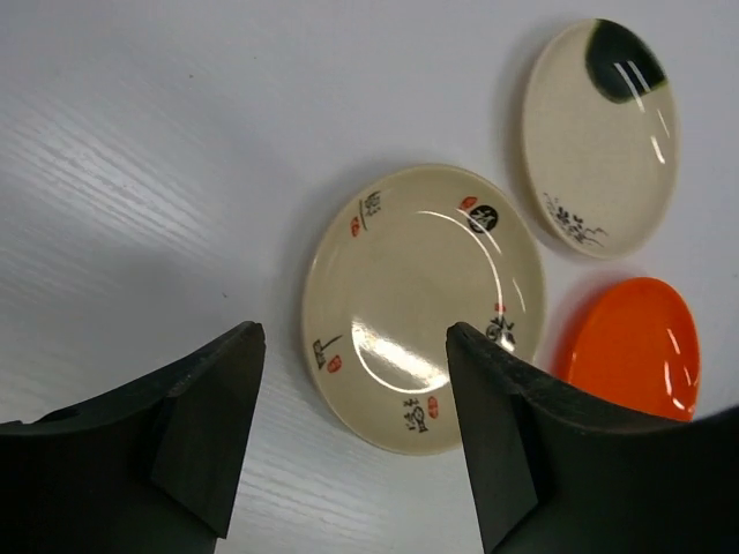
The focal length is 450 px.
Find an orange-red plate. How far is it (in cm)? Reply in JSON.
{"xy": [636, 346], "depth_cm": 32.5}
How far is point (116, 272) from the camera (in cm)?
17.9
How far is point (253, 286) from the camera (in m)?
0.204
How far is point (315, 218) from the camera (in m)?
0.215
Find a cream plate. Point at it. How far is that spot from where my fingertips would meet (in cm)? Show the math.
Where the fingertips would meet: pixel (354, 332), depth ≈ 14.9 cm
Cream plate: pixel (424, 307), depth ≈ 24.3 cm
Forward = object depth - fingertip depth = 24.3 - 14.9 = 9.4 cm
Right of the fingertips ≈ 3.4 cm
Down from the fingertips ≈ -0.3 cm
Straight-line distance = √(forward² + right² + down²) = √(9.4² + 3.4² + (-0.3)²) = 10.0 cm
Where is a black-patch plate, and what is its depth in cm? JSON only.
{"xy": [601, 139], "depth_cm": 30.0}
